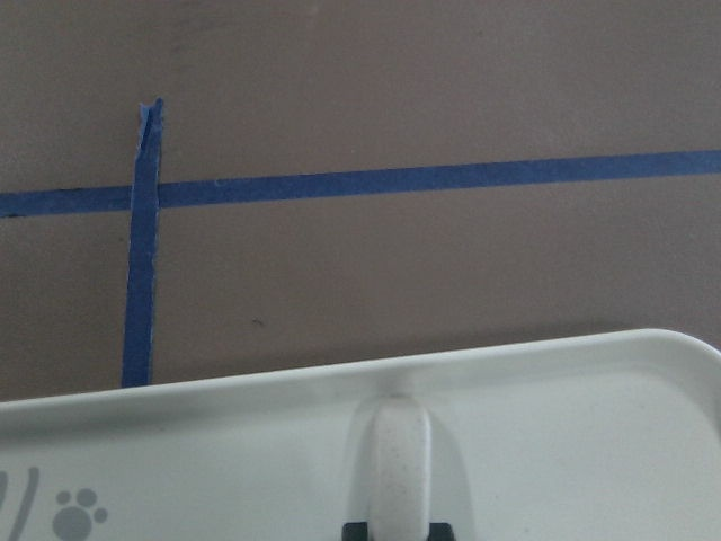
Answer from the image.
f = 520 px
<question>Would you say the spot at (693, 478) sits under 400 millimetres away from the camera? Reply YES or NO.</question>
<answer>YES</answer>
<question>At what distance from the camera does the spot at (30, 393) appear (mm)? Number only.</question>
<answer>173</answer>
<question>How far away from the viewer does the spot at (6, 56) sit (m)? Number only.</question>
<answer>0.212</answer>
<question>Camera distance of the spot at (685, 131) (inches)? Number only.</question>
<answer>8.2</answer>
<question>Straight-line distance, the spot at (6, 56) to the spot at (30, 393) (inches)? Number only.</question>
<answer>5.5</answer>
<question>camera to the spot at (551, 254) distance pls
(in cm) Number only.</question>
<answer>19.2</answer>
